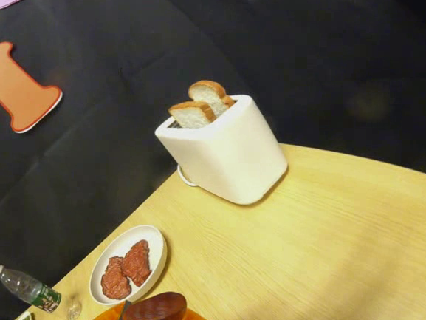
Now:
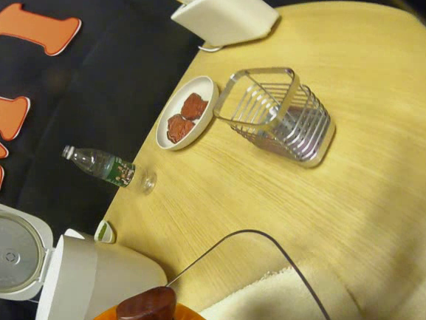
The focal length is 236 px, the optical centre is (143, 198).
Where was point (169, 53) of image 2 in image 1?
[144, 156]
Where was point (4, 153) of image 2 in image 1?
out of view
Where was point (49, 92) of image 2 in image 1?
[2, 174]
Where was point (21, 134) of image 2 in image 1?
out of view
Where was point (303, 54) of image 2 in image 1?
[286, 254]
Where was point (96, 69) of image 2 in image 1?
[58, 162]
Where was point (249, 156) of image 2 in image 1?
out of view
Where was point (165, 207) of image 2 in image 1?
out of view
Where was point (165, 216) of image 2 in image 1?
out of view
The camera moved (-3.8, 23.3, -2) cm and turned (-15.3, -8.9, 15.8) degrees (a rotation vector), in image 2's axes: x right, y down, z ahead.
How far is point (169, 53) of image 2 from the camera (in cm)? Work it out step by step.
In image 1: (144, 156)
Lens distortion: too large to triangulate
Estimated depth ≈ 63.8 cm
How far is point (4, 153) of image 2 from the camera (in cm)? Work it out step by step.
In image 1: out of view, so can't triangulate
Estimated depth ≈ 64.2 cm
